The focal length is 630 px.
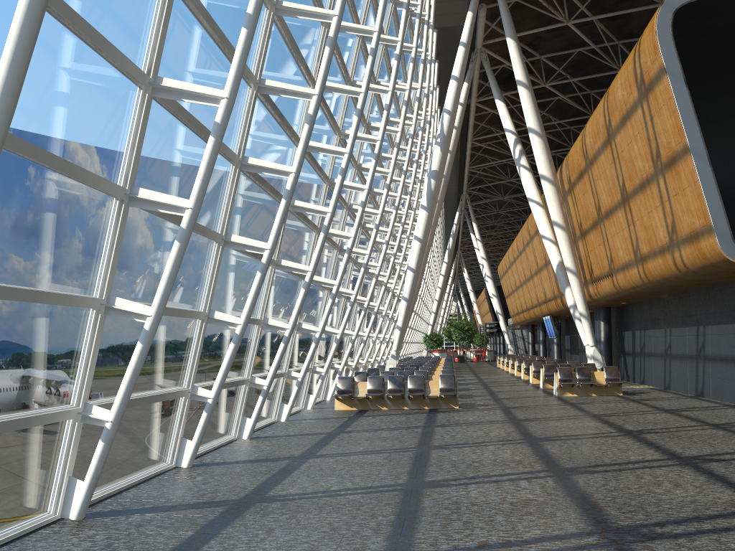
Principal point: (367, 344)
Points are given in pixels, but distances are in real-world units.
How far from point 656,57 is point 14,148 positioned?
12.1 m

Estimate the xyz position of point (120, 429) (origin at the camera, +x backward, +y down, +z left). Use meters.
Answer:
(-7.44, 1.00, 2.90)

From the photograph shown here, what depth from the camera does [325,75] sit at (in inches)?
345

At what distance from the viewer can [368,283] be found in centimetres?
2412

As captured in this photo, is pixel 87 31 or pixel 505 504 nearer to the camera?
pixel 87 31

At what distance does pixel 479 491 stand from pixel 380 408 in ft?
31.3

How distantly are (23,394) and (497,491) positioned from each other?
16.1 ft

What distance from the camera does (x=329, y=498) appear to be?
6.95m

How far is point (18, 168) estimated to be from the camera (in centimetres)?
487

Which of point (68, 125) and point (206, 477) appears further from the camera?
point (206, 477)

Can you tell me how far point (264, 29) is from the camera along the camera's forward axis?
8.88 meters

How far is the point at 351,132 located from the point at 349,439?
18.2 ft

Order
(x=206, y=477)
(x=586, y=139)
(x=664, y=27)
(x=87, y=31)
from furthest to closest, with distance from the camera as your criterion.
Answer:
(x=586, y=139) → (x=664, y=27) → (x=206, y=477) → (x=87, y=31)

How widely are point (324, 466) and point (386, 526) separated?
10.2 feet

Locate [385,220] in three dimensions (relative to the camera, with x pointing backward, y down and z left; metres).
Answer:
(-24.30, -4.75, -0.70)

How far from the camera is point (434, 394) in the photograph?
1653cm

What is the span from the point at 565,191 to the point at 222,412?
16.4 metres

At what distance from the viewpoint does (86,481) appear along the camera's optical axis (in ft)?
20.8

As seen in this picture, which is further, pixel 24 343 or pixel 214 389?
pixel 214 389

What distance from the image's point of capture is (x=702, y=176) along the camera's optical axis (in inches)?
478

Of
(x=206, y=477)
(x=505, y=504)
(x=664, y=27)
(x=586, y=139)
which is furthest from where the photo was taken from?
(x=586, y=139)

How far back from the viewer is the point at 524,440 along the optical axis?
35.1ft

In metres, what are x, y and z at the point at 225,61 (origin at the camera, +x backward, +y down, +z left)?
(-7.93, -3.55, 1.79)
